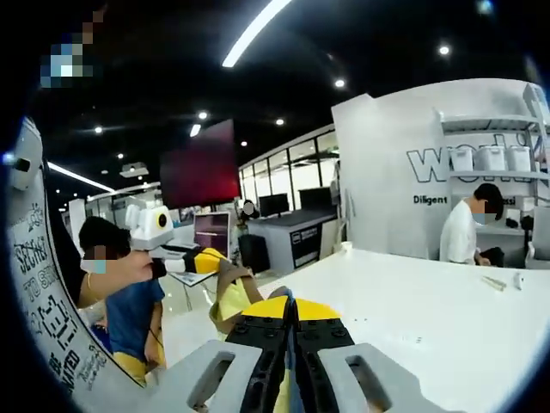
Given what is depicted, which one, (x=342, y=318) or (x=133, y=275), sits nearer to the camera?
(x=133, y=275)

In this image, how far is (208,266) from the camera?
245 mm

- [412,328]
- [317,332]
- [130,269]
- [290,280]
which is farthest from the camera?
[290,280]

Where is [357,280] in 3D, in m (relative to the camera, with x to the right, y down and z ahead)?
(0.354, 0.307, 0.753)

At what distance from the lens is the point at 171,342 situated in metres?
0.41

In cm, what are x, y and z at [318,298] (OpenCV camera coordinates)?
(14.8, 33.8, 66.7)

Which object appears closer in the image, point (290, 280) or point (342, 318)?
point (342, 318)

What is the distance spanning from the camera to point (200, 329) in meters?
0.50

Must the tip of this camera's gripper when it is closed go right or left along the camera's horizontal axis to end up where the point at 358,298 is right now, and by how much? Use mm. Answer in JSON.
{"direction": "right", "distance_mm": 292}

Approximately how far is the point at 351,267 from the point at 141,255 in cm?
94.4

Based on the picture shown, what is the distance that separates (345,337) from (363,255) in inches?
43.46

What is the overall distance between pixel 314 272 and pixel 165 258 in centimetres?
81.7

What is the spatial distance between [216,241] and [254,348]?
3.077ft

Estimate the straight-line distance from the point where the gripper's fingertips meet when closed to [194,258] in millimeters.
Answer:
181

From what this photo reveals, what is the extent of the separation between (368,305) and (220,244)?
2.456 feet

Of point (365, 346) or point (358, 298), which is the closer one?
point (365, 346)

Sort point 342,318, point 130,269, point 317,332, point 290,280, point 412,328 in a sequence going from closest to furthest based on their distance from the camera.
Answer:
1. point 317,332
2. point 130,269
3. point 412,328
4. point 342,318
5. point 290,280

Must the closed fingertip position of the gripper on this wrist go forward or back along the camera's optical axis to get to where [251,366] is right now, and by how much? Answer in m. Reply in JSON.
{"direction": "back", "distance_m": 0.084}

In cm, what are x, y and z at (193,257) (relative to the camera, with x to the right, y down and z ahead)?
(-13.1, 6.4, 24.3)

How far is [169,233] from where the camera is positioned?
10.53 inches

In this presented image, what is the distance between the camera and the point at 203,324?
53.6cm

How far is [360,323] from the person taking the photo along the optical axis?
18.45 inches

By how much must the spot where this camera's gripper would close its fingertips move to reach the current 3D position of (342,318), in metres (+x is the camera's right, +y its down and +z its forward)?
(0.193, 0.294, 0.388)

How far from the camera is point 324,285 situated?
77.5 centimetres

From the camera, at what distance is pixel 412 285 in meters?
0.59

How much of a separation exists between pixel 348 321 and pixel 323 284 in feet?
0.94

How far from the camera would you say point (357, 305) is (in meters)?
0.57
